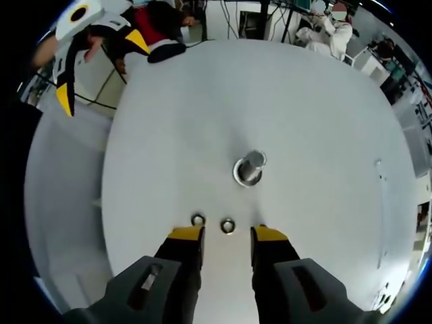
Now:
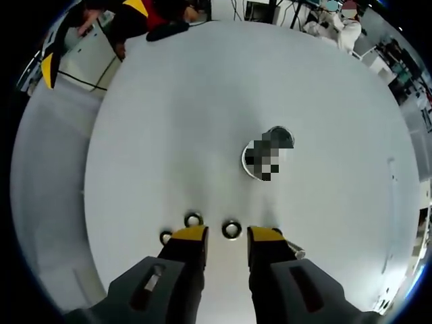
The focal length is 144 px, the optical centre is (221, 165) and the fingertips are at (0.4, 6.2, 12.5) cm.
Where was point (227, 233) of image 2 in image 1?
[224, 229]
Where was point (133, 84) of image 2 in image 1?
[141, 106]
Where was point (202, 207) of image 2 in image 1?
[204, 209]
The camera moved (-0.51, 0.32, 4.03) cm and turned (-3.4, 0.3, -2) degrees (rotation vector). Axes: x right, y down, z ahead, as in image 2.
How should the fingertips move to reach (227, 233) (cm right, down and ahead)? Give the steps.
Same point in image 1: (224, 229)
Lens distortion: small
With the camera's turn undone = (224, 229) rotated by (3.4, -0.3, 2) degrees = (221, 219)
Shift in y = 219 - 233 = -14 px
Pixels from centre = 219 - 165 = 54 px
Depth = (focal length · move down - pixels from centre · move ahead) / shift = (144 · 0.32 - 54 · 4.03) / (-14) = (46.08 - 217.62) / (-14) = -171.54 / (-14) = 12.3 cm
Right of the camera ≈ 0.6 cm
Down from the camera ≈ 6.4 cm
From the fingertips = (right, down, depth) - fingertips = (0.6, 6.4, 12.3) - (0.4, 6.2, 12.5) = (0.2, 0.2, -0.2) cm
Would closing now pinch that exact spot? yes
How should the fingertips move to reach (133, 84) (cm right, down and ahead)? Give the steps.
Same point in image 1: (141, 106)
Lens distortion: too large to triangulate
Estimated depth ≈ 17.8 cm
Right of the camera ≈ -14.5 cm
Down from the camera ≈ -13.5 cm
From the fingertips = (right, down, depth) - fingertips = (-14.5, -13.5, 17.8) - (0.4, 6.2, 12.5) = (-14.9, -19.7, 5.3) cm
Would closing now pinch that exact spot? no
